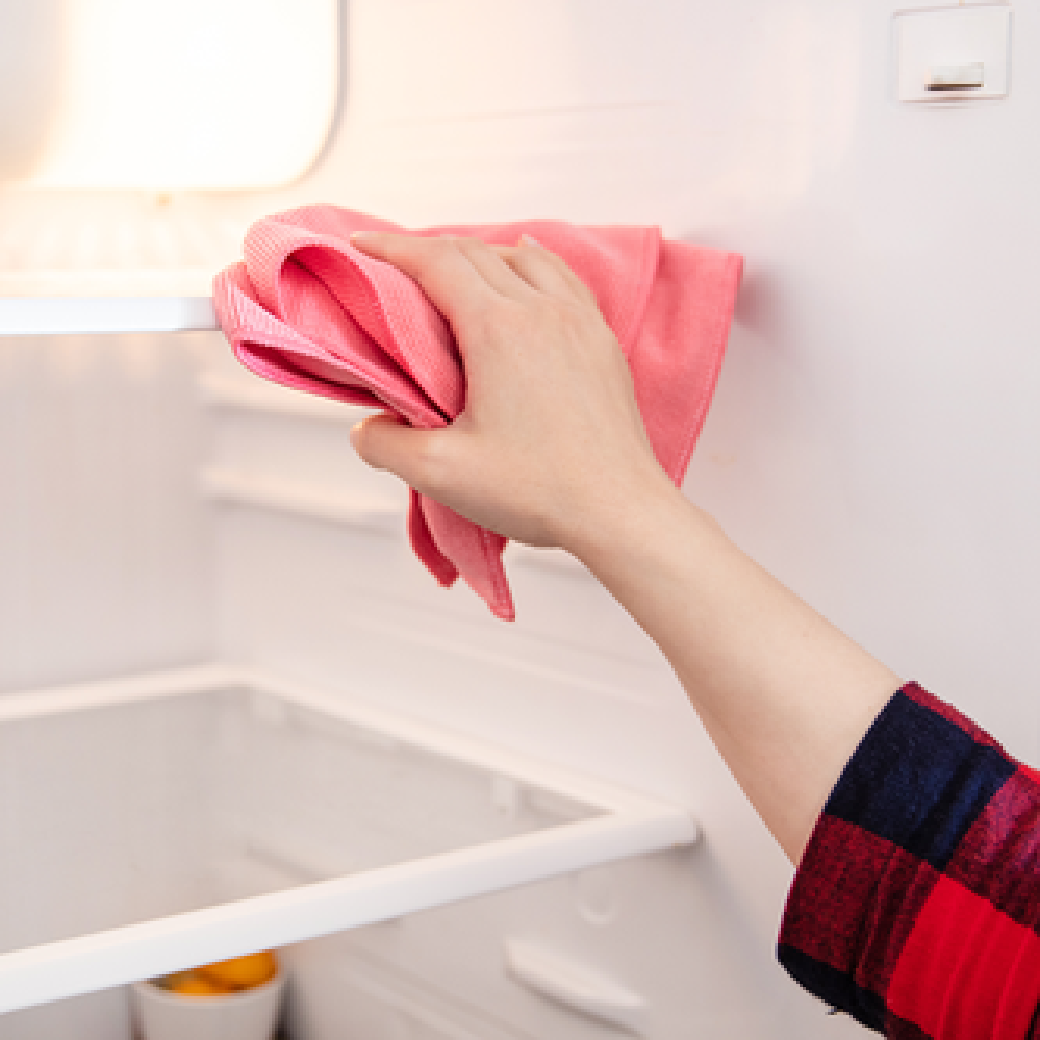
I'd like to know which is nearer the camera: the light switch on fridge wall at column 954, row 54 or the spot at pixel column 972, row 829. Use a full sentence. The nearer to the camera, of the light switch on fridge wall at column 954, row 54 and the spot at pixel column 972, row 829, is the spot at pixel column 972, row 829.
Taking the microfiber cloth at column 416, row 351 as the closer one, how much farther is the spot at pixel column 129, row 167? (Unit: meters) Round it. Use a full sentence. Along the optical axis, the spot at pixel column 129, row 167 is offset behind the microfiber cloth at column 416, row 351 by 0.36 m.
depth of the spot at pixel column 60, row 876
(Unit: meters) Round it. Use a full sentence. The spot at pixel column 60, row 876 has a depth from the camera of 1.40 m.
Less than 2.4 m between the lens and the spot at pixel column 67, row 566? yes
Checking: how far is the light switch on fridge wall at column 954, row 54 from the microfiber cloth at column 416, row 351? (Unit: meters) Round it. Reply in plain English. Straight-line distance, the light switch on fridge wall at column 954, row 54 to the microfiber cloth at column 416, row 351: 0.30 m.
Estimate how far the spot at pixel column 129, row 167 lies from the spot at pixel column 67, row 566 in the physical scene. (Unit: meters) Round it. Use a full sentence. The Euclidean distance from the spot at pixel column 67, row 566 to the spot at pixel column 129, row 167 measures 0.29 m.
